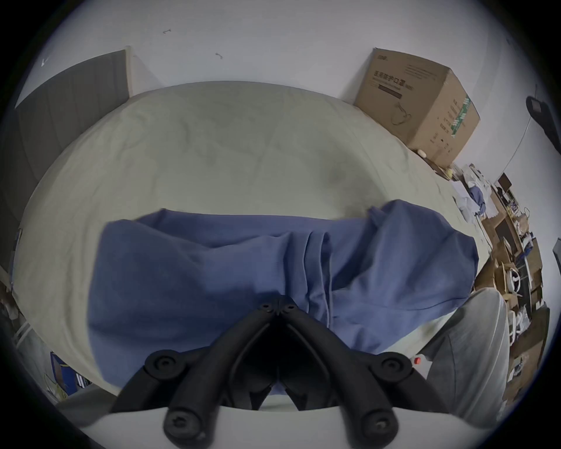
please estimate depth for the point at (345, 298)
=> around 121 mm
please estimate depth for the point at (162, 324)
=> around 89 mm
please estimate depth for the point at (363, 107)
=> around 838 mm
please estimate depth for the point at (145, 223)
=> around 125 mm
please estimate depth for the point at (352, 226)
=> around 163 mm
